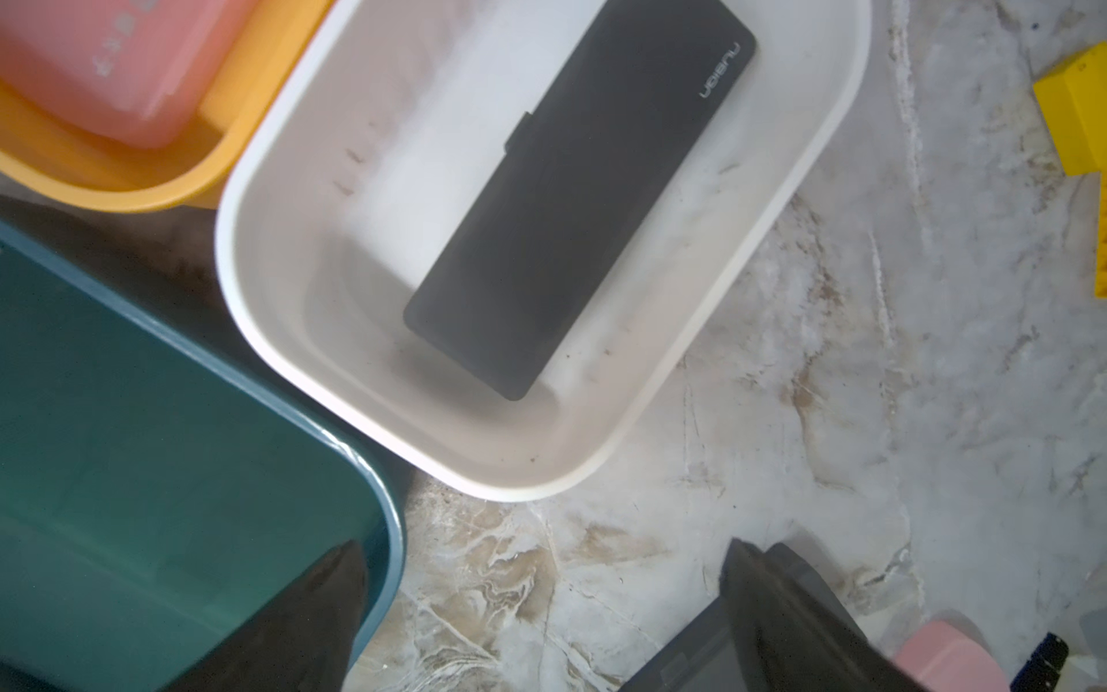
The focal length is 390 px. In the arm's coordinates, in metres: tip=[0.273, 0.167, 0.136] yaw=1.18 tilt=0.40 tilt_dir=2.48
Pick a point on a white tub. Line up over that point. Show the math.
White tub: pixel (629, 420)
Going straight down, the gripper lands at: (528, 448)
Gap right in the picture: about 0.039 m
Gap up in the picture: about 0.017 m
Picture right, in the arm's axes = (cos(yaw), sin(yaw)) = (cos(1.18), sin(1.18)) = (0.381, 0.925)
Picture up, in the arm's axes = (-sin(yaw), cos(yaw)) = (-0.925, 0.381)
Move = gap right * picture right + gap up * picture up = 0.039 * (0.381, 0.925) + 0.017 * (-0.925, 0.381) = (-0.001, 0.043) m
New position = tip + move = (0.273, 0.167) + (-0.001, 0.043) = (0.272, 0.210) m
Length of the move = sqrt((-0.001)^2 + 0.043^2) = 0.043 m
Lined up to begin with (within 0.02 m)? 0.043 >= 0.02, so no
